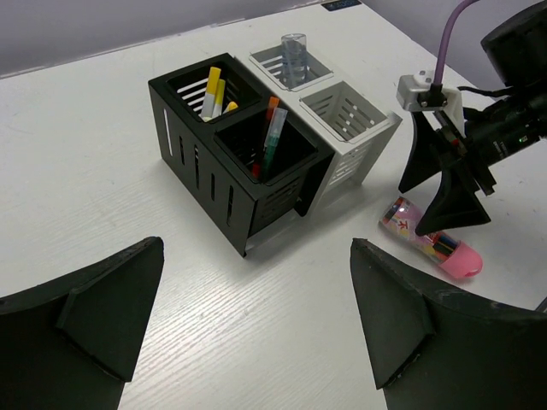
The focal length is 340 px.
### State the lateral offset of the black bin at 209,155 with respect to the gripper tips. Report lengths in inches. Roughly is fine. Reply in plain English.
Centering the tool tip on the black bin at 209,155 calls for a sideways translation of 2 in left.

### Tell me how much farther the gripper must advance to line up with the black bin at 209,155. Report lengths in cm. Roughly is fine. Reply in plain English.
Counting only the direction the gripper points, the black bin at 209,155 is ahead of the jaw tips by 17 cm.

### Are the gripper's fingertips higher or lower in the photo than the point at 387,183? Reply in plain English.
The gripper's fingertips are lower in the photo.

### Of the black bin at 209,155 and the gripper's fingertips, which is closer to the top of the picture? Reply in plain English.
The black bin at 209,155 is nearer the top of the picture than the gripper's fingertips.

